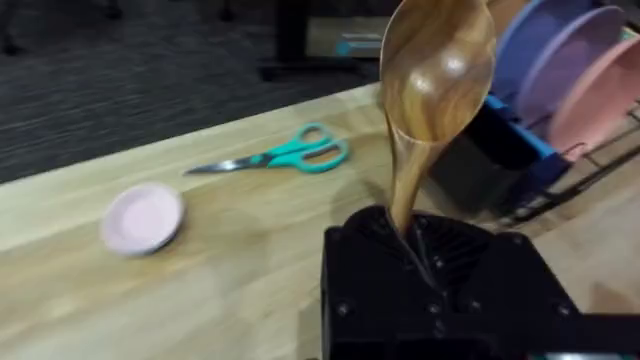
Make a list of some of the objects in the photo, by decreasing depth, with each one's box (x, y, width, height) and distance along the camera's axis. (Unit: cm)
1. teal scissors: [186, 123, 163, 51], 47.4 cm
2. pink plate: [548, 37, 92, 125], 47.0 cm
3. purple plate: [515, 6, 109, 120], 44.6 cm
4. purple plate: [491, 0, 102, 106], 44.4 cm
5. pink plate: [101, 183, 83, 72], 41.3 cm

